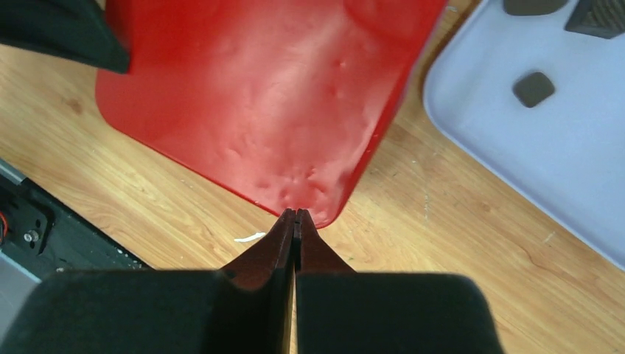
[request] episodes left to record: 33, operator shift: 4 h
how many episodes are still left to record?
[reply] There are 33 episodes left to record.
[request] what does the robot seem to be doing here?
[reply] It looks like it's handling or moving the red plastic piece with the gripper.
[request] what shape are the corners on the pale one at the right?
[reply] Its visible corner is rounded.
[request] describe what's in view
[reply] A shiny red tray-like piece and a pale lavender tray holding dark grey pieces are on a wood-grain surface, with black gripper parts at the edges and some black hardware at the left.
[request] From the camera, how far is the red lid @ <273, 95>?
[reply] It's roughly 17.9 cm from the lens.
